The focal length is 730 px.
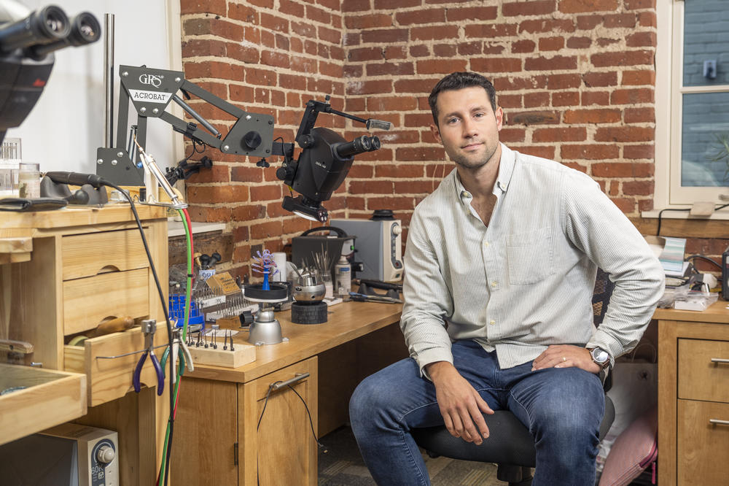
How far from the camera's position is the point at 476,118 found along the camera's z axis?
2195 mm

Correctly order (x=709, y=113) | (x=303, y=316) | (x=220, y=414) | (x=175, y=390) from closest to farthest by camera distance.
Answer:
(x=175, y=390) < (x=220, y=414) < (x=303, y=316) < (x=709, y=113)

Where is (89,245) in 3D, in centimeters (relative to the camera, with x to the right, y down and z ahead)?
(-54, 0, 143)

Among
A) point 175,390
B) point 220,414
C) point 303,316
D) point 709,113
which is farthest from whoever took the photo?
point 709,113

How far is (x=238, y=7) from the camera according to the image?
2.82 meters

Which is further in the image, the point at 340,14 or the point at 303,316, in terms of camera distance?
the point at 340,14

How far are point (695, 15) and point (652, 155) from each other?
1.97ft

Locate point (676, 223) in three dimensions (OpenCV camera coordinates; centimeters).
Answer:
(130, -8, 307)

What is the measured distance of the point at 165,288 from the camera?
163 cm

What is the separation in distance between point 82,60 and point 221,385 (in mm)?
1194

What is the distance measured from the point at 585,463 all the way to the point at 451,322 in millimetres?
658

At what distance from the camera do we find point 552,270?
2.13 m

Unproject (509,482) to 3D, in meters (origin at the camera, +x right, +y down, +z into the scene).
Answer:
(0.41, 0.67, 2.06)

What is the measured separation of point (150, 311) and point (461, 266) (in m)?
0.98

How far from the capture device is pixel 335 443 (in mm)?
3250

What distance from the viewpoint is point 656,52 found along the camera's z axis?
10.1 ft

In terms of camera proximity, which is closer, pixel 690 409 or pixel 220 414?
pixel 220 414

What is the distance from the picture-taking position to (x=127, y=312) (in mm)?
1531

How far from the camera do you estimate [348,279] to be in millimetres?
2908

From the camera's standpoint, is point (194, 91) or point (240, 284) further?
point (240, 284)

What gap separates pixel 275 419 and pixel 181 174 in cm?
97

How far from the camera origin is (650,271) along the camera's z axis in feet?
6.72

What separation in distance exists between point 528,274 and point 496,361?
0.89ft
